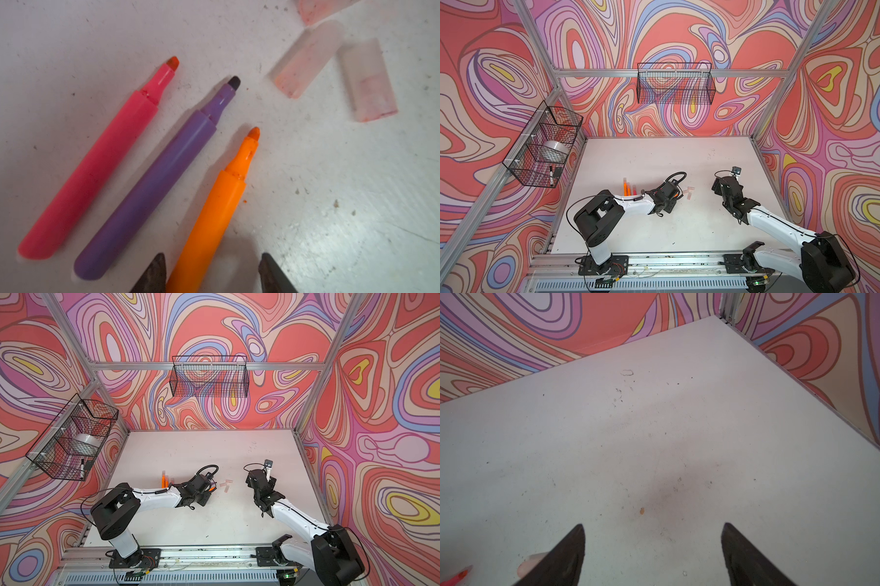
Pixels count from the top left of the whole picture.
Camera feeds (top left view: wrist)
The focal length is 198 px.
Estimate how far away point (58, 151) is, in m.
0.113
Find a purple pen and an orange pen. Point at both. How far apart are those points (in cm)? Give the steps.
Purple pen: at (147, 183), depth ≈ 9.7 cm
Orange pen: at (218, 206), depth ≈ 9.3 cm
Gap in the image plane ≈ 3.6 cm
Depth gap = 9.7 - 9.3 = 0.4 cm
Total distance = √(gap in the image plane² + depth gap²) = √(3.6² + 0.4²) = 3.6 cm
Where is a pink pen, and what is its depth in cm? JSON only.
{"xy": [93, 177], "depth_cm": 10.0}
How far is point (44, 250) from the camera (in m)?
0.098
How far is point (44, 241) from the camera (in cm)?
9.7
